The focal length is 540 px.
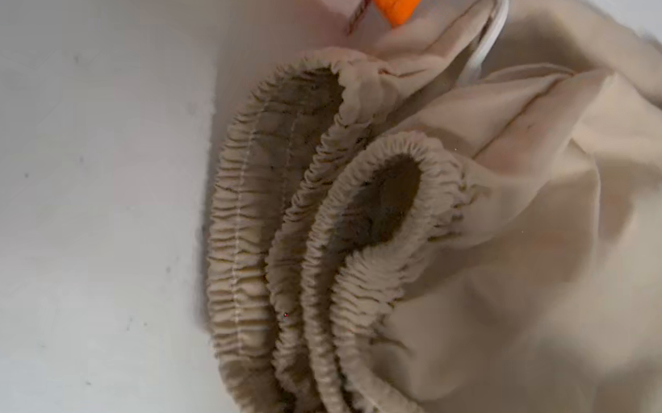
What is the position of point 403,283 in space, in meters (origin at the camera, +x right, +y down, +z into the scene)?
(0.022, 0.023, 0.177)

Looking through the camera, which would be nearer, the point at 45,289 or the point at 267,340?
the point at 45,289

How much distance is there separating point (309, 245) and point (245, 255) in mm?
24

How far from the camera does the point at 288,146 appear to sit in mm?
181

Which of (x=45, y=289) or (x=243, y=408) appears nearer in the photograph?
(x=45, y=289)

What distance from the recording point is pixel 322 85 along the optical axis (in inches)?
6.99

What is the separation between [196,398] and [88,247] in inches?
2.41

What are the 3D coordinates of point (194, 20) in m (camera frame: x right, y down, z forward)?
(-0.044, -0.056, 0.170)

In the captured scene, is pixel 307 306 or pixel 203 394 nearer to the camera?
pixel 307 306

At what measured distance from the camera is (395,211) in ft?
0.556

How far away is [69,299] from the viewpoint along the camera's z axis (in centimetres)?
15.1

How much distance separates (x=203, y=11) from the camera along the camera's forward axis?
0.564 ft

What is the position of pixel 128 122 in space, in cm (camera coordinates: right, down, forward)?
(-6.1, -2.4, 15.8)

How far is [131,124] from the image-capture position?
0.159 m

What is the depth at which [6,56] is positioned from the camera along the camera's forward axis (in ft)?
0.444

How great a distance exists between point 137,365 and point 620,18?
0.365 meters

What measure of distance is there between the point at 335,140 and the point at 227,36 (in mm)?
51

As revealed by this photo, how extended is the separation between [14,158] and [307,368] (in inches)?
3.99

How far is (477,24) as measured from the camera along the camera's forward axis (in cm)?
21.5

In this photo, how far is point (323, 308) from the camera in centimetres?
15.9

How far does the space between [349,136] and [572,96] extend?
0.091m
